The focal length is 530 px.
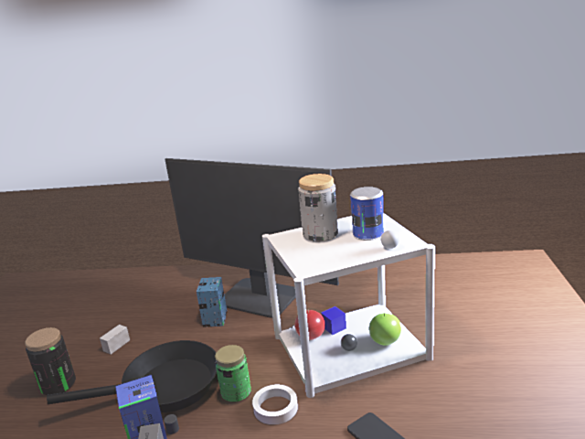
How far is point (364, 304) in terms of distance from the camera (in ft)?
5.160

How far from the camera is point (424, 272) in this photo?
1711mm

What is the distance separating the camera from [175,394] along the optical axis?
1276mm

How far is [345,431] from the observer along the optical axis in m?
1.132

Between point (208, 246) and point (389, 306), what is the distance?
1.912 feet

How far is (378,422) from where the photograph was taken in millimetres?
1137

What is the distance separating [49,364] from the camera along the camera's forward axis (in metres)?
1.278

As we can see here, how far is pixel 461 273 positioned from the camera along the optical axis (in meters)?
1.681

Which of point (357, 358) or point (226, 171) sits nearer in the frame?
point (357, 358)

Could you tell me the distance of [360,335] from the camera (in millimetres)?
1406

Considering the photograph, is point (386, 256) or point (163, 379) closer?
point (386, 256)

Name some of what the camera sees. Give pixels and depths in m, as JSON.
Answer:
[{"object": "box", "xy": [211, 302], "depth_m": 1.501}, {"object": "cylinder", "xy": [171, 423], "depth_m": 1.153}, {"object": "jar", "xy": [318, 208], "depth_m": 1.233}, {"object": "block", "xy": [114, 339], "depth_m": 1.460}]

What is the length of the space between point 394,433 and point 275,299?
1.489 feet

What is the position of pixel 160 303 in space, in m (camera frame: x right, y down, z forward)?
(-0.422, 0.267, 1.682)

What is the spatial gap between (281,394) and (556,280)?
912 mm

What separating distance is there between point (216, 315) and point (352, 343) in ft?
1.364

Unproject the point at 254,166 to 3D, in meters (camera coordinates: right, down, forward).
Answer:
(-0.105, -0.145, 1.460)

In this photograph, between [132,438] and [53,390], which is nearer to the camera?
[132,438]
